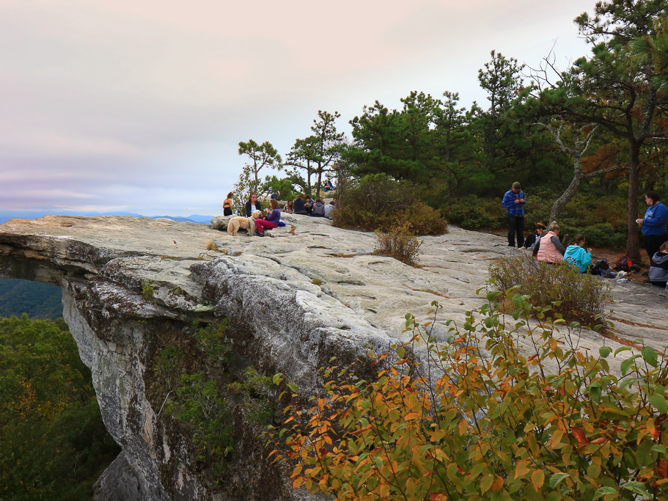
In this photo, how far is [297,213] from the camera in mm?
17087

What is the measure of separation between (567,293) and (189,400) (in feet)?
17.9

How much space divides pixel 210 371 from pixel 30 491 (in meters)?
15.5

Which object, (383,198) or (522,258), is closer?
(522,258)

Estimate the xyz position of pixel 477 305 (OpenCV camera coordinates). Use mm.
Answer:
(2101, 805, 5398)

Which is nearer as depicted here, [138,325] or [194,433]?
[194,433]

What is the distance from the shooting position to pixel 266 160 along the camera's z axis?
35.4m

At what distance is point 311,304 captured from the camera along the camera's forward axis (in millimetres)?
4364

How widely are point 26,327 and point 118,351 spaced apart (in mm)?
27794

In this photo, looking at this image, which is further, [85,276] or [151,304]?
[85,276]

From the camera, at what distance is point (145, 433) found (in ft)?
22.3

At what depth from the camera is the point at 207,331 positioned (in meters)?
5.62

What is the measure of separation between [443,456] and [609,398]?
2.23 feet

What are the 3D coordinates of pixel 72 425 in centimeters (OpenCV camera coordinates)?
(-1520, 1018, 2052)

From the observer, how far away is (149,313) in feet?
19.8

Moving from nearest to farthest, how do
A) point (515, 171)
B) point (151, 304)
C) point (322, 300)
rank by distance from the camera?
point (322, 300) → point (151, 304) → point (515, 171)

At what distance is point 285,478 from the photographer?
376 centimetres

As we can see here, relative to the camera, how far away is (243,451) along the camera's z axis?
4.67 m

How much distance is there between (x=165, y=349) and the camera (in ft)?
20.1

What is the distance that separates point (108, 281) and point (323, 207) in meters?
11.5

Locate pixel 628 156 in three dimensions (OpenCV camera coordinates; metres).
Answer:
(12.36, -3.96, 15.73)

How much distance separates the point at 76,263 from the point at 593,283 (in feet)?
31.4

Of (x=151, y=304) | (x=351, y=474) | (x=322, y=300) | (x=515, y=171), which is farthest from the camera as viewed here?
(x=515, y=171)
